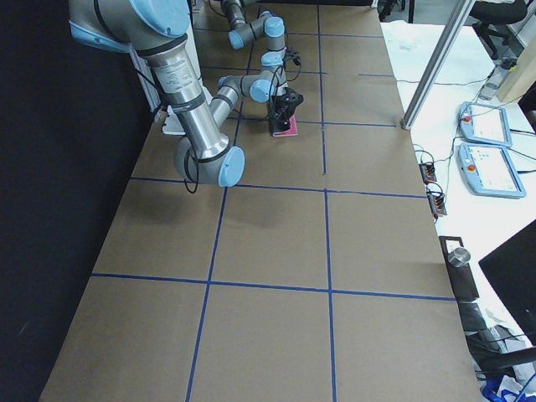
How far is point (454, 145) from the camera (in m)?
1.523
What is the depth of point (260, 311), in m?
0.965
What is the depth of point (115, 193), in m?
1.336
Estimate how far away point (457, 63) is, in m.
1.939
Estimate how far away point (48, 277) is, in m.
0.966
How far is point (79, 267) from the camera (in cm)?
113.8
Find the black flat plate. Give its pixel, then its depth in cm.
(462, 280), 106.4 cm
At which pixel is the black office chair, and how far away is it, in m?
(498, 13), 2.970 m
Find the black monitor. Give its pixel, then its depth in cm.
(511, 268), 88.1 cm
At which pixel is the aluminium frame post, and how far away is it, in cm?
(459, 13), 101.8 cm
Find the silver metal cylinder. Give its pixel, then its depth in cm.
(459, 256), 108.3 cm
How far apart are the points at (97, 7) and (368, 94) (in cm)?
130.5
